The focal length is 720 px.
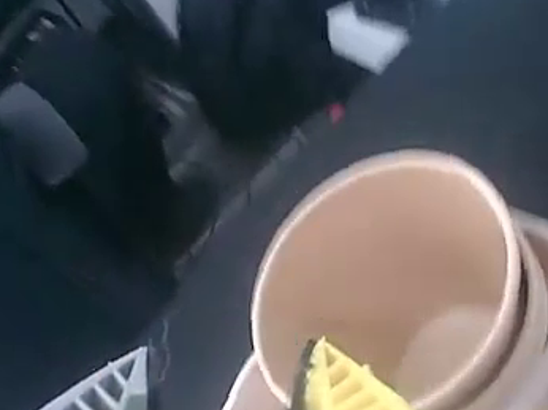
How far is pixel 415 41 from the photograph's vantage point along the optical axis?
1.899 feet

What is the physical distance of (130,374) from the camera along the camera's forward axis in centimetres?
12.0

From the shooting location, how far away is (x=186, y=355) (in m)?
0.498

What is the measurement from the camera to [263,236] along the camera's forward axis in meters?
0.532

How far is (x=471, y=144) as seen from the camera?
485mm

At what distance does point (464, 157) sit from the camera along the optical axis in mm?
481

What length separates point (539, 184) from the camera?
44.0 cm

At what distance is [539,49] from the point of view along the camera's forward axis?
0.506 m

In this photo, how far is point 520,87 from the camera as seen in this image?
1.621ft
